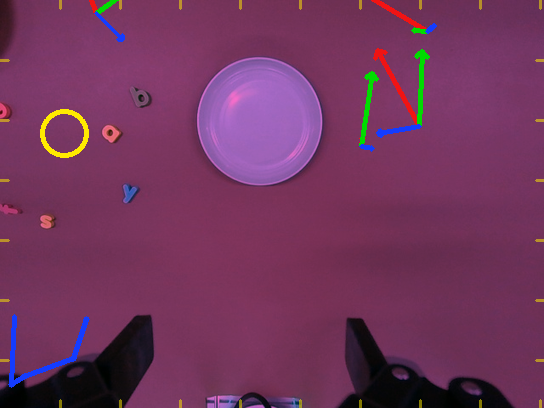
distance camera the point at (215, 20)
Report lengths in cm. The point at (215, 20) sits about 50.7 centimetres away.
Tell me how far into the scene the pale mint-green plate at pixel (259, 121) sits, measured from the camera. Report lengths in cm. 53.9 centimetres, roughly.
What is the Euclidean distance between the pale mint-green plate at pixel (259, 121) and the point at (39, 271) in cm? Just about 49.5 centimetres.
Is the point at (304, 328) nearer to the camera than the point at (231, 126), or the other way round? Going with the point at (231, 126).
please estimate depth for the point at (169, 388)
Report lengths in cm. Approximately 67.1 centimetres.
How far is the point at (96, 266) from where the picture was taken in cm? Close to 60.6 centimetres.
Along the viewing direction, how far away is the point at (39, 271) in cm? The point at (39, 271) sits about 60.8 centimetres away.
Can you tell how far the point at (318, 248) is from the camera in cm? Roughly 59.7 centimetres.
